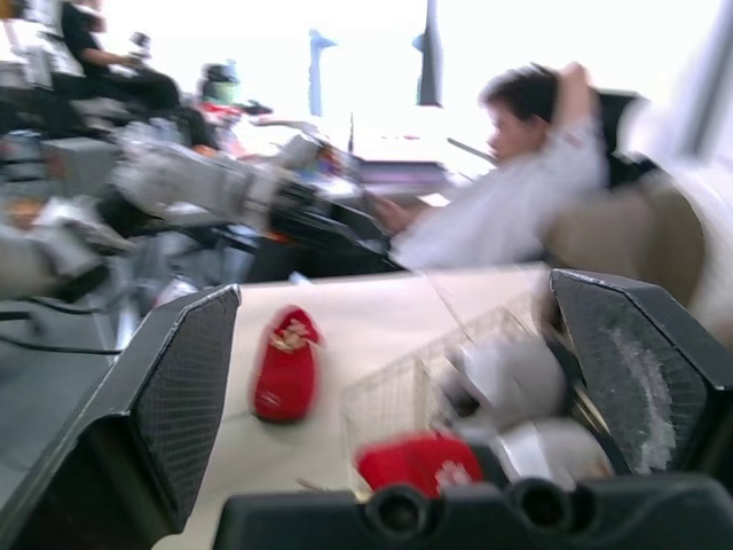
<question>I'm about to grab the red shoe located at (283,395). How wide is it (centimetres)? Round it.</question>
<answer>~6 centimetres</answer>
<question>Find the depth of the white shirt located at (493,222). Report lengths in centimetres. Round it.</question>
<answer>~103 centimetres</answer>
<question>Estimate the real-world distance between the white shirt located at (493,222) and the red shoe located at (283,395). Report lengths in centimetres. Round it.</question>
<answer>~72 centimetres</answer>
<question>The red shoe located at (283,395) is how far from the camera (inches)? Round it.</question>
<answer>~18 inches</answer>
